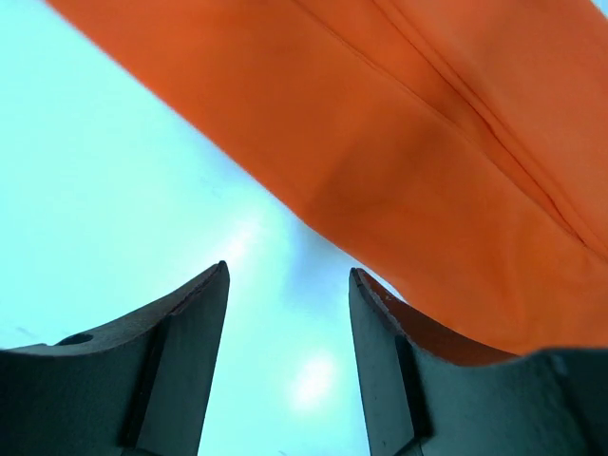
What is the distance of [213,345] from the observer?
0.128m

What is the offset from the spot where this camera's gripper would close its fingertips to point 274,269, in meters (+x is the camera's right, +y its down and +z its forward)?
(-0.015, 0.011, 0.123)

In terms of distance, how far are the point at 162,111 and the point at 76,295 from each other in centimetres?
15.5

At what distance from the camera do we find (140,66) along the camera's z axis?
0.851 feet

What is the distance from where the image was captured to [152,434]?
3.14 inches

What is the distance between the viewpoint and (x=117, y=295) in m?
0.281

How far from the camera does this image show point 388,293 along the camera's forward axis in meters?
0.114

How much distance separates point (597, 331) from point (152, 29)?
37.5 centimetres

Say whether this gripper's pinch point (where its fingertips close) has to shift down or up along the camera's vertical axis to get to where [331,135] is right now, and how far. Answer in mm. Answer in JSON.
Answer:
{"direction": "up", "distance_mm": 82}

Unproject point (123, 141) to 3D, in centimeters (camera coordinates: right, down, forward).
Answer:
(-13.0, -6.5, 26.8)

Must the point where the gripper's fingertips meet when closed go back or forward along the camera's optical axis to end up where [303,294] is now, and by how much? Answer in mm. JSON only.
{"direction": "forward", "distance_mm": 124}

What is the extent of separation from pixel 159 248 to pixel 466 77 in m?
0.245

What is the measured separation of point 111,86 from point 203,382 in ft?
0.774

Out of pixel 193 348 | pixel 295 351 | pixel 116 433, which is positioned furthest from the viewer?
pixel 295 351

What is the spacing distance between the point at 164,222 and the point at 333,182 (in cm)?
12.7

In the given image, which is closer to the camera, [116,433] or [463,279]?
[116,433]

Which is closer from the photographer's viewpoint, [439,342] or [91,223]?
[439,342]

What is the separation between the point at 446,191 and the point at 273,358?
0.174m

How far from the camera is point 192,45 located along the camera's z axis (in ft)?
0.831

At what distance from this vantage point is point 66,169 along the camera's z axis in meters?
0.272

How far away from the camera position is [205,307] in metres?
0.116

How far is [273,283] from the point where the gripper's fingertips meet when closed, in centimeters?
12.7

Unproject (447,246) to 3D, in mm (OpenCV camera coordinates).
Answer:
(100, 11, 254)

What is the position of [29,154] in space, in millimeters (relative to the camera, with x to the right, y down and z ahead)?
(-202, -56, 272)

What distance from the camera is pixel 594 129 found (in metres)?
0.247

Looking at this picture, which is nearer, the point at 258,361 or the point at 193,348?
the point at 193,348

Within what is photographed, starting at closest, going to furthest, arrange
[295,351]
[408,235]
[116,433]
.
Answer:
[116,433], [408,235], [295,351]
